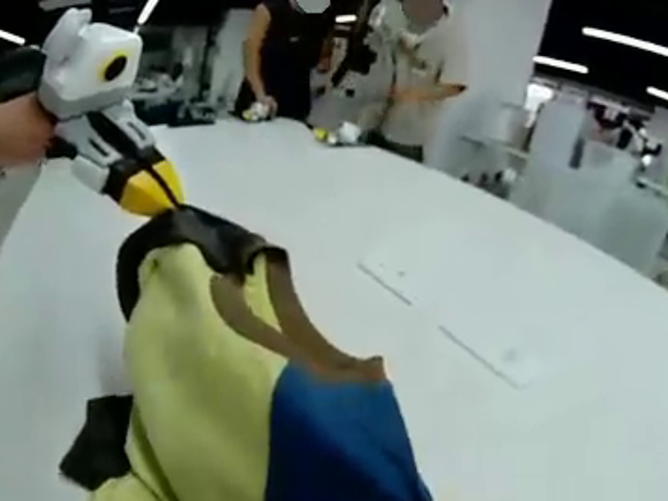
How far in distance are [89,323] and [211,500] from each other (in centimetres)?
32.9

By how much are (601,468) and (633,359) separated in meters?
0.227

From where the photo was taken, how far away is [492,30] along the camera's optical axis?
105.66 inches

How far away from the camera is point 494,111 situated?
2.555 meters

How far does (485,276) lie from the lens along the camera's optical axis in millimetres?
561

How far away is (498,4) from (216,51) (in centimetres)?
382.9

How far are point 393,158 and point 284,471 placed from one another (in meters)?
1.152

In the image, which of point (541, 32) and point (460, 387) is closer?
point (460, 387)

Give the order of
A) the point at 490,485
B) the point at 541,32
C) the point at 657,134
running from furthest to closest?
the point at 657,134
the point at 541,32
the point at 490,485

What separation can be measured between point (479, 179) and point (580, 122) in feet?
3.390

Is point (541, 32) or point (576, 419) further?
point (541, 32)

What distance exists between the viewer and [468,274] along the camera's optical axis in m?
0.562

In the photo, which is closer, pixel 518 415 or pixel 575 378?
pixel 518 415

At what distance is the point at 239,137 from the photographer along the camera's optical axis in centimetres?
134.0

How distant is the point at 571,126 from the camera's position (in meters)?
2.024

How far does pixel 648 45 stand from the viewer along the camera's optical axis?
3.105 meters

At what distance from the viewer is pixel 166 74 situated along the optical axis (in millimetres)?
4804

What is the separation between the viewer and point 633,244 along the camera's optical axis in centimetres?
76.7

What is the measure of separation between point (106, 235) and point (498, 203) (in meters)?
0.865

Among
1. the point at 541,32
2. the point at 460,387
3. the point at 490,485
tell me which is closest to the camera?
the point at 490,485

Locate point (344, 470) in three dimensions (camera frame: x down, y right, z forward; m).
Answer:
(0.076, 0.001, 0.123)

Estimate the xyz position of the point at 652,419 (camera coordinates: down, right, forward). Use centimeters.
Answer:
(17.1, 33.4, 29.4)

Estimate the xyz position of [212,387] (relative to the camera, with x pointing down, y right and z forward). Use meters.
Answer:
(0.060, -0.058, 0.171)
